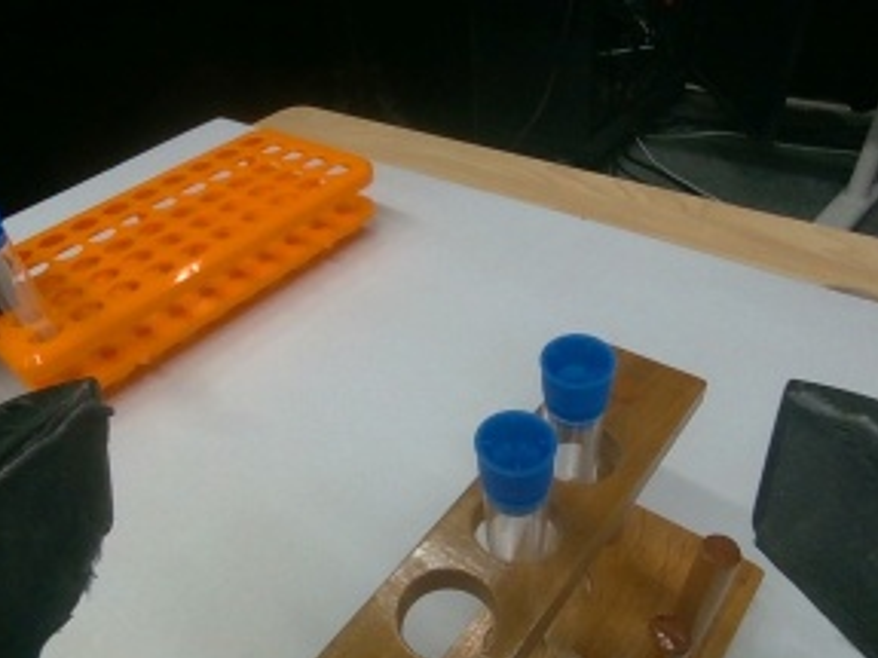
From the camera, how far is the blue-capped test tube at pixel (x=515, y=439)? 13.8 cm
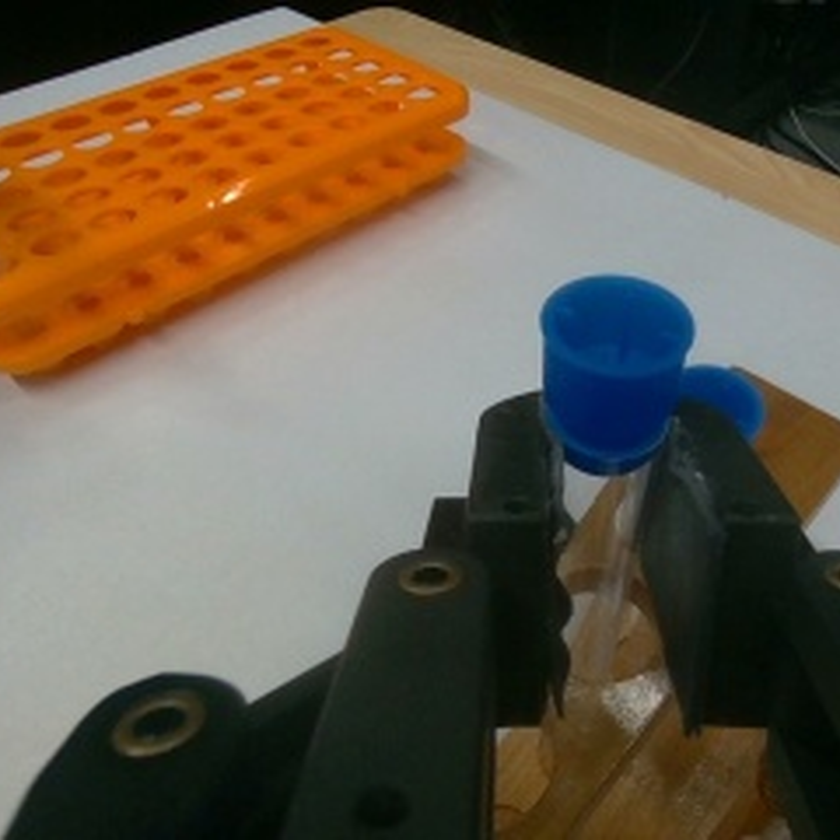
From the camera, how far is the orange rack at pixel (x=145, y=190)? 30.8 cm
